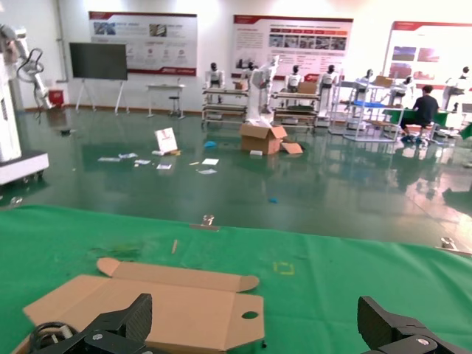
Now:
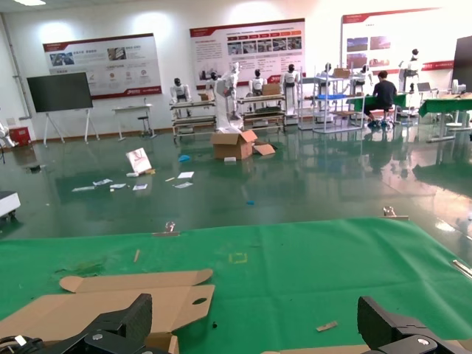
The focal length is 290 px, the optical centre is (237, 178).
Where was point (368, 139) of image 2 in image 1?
[399, 153]
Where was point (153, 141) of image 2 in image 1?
[180, 122]
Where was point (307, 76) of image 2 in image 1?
[345, 79]
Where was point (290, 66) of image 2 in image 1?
[331, 66]
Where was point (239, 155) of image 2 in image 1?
[266, 150]
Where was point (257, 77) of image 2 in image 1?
[294, 73]
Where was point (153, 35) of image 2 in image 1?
[196, 16]
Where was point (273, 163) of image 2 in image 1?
[298, 163]
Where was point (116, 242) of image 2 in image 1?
[153, 227]
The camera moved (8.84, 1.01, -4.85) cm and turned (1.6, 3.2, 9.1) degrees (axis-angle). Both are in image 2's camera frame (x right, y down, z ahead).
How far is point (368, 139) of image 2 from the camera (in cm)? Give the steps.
In image 1: (399, 153)
Lens distortion: small
Corrected for the turn = (399, 153) rotated by (-1.6, -3.2, -9.1) degrees = (373, 138)
Parallax in x = 373 - 368 = 5 px, too small to triangulate
Depth by eye ≈ 561.6 cm
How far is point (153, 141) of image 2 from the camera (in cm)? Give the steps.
In image 1: (180, 122)
Lens distortion: small
Corrected for the turn = (180, 122) rotated by (-1.6, -3.2, -9.1) degrees = (156, 141)
Parallax in x = 156 - 153 = 3 px, too small to triangulate
Depth by eye ≈ 648.9 cm
